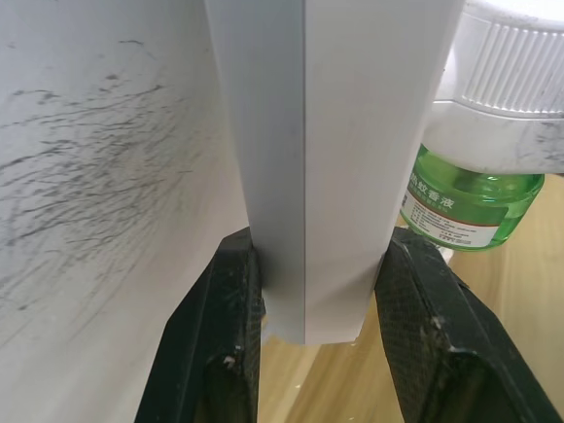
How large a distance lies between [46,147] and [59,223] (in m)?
0.02

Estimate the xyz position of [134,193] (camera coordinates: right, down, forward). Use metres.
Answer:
(-0.046, -0.005, 0.119)

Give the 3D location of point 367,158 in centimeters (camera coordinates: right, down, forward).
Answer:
(1.4, -0.8, 6.2)

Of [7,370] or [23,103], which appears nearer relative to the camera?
[23,103]

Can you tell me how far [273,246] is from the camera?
77 millimetres

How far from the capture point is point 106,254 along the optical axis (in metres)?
0.12

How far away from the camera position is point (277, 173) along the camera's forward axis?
0.06 m

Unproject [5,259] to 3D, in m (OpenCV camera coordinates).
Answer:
(-0.064, 0.011, 0.088)

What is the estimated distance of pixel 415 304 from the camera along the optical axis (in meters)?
0.07

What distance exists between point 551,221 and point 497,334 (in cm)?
49.2

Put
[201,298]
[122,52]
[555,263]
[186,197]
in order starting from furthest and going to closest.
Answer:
[555,263] > [186,197] > [122,52] > [201,298]

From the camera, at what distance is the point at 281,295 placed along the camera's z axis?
88mm

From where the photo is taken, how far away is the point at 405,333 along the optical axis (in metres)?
0.07

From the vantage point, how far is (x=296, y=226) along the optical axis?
71 millimetres

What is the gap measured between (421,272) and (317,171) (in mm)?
27

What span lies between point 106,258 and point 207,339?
0.07 m

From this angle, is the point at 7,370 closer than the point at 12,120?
No

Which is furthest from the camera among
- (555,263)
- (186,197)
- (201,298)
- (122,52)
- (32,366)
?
(555,263)

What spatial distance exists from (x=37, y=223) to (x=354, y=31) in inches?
3.29

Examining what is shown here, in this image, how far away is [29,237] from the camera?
0.298ft

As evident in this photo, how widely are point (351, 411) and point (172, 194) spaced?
229 millimetres

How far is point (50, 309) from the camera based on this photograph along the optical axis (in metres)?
0.11

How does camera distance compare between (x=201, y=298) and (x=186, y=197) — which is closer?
(x=201, y=298)
